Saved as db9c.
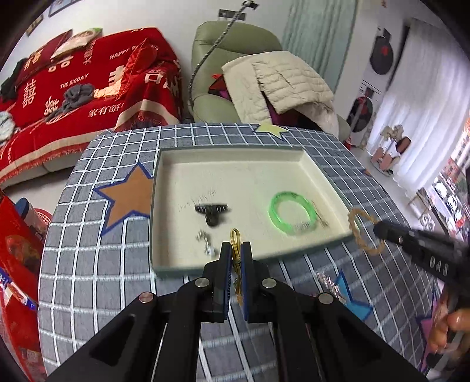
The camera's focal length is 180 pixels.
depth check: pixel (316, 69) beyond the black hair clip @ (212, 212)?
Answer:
Yes
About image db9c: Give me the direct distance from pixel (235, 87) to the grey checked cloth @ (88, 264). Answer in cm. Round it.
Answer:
Roughly 79 cm
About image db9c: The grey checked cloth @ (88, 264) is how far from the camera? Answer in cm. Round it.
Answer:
Roughly 16 cm
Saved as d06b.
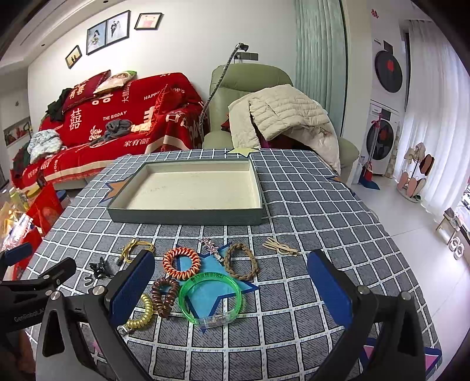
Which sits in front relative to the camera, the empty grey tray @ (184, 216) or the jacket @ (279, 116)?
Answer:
The empty grey tray
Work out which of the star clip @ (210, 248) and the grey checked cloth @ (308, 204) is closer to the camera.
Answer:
The star clip
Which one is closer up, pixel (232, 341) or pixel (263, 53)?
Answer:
Pixel (232, 341)
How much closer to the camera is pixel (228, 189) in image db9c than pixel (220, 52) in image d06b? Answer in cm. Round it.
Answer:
111 cm
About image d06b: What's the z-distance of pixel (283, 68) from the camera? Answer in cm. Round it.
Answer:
Roughly 151 cm
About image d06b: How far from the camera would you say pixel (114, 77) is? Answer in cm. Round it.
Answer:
Roughly 128 cm
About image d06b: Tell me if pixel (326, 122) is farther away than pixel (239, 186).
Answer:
Yes
